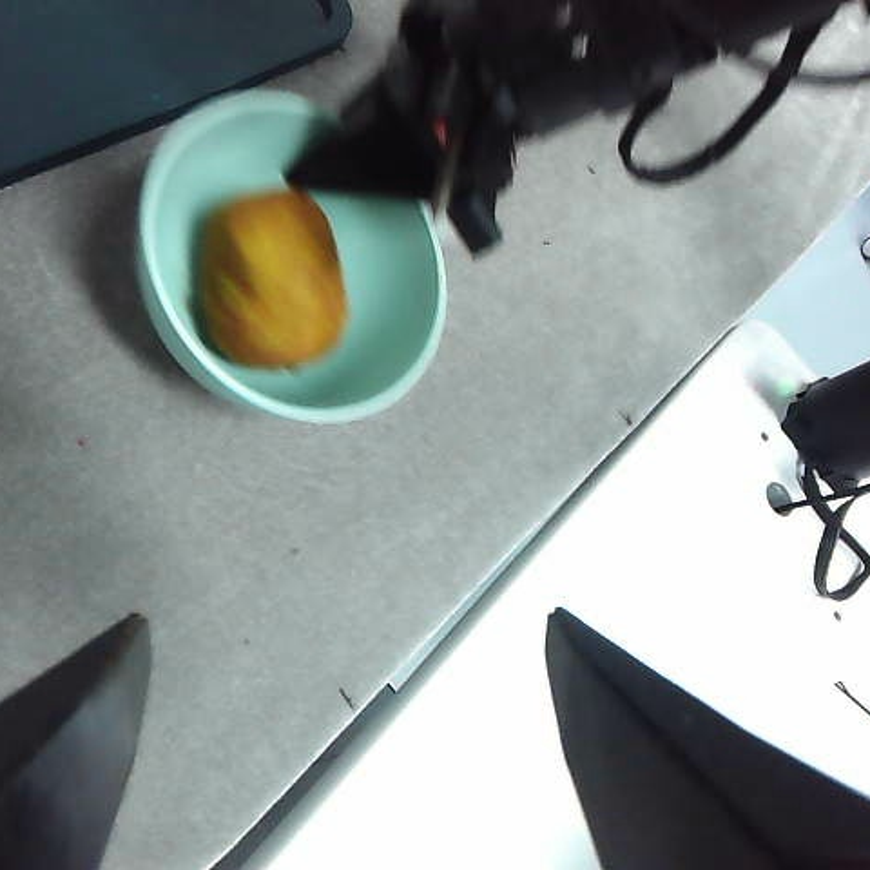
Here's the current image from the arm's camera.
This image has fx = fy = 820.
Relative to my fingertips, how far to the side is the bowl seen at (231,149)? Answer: Best guess: 4.8 cm to the left.
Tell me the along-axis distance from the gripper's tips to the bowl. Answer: 24.1 cm.
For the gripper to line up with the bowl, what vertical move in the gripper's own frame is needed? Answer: Roughly 6.3 cm up.
